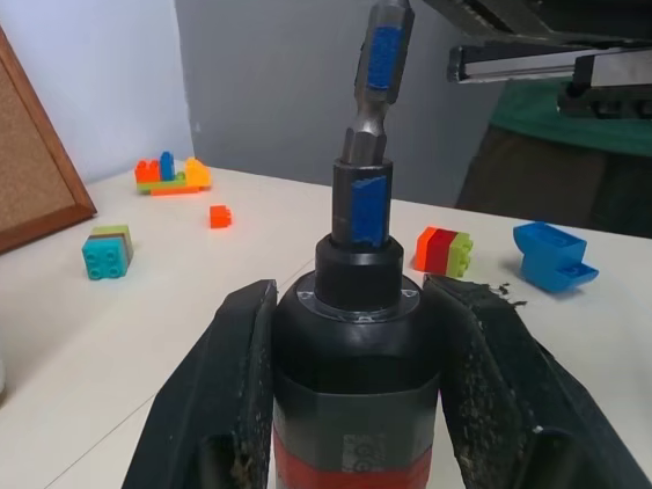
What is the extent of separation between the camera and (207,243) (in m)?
0.464

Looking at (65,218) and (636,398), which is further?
(65,218)

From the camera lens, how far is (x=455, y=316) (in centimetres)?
8.1

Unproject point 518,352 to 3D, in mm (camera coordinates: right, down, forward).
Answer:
(28, 16, 67)

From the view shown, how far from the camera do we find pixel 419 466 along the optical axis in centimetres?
8.9

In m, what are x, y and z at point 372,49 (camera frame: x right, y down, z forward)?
(0.008, -0.032, 0.074)

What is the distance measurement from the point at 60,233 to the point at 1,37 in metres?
0.221

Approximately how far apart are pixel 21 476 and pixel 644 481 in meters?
0.265

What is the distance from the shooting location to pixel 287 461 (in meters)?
0.090

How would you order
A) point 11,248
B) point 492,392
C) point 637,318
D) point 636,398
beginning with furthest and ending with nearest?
point 11,248
point 637,318
point 636,398
point 492,392

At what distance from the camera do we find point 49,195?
494mm

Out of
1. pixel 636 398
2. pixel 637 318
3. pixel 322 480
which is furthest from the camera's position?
pixel 637 318

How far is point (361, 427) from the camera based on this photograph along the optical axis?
0.080 metres

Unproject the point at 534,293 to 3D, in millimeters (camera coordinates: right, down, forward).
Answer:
(167, 40, 368)

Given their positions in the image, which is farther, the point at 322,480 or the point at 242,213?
the point at 242,213

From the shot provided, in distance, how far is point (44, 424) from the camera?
9.80 inches

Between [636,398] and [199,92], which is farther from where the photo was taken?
[199,92]

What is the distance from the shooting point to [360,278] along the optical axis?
0.261 feet

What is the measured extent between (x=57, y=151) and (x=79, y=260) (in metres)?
0.157

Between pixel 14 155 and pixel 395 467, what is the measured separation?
1.754 ft

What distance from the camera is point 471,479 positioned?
0.074 meters

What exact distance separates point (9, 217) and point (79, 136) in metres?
0.230

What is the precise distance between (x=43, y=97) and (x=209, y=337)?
658 millimetres
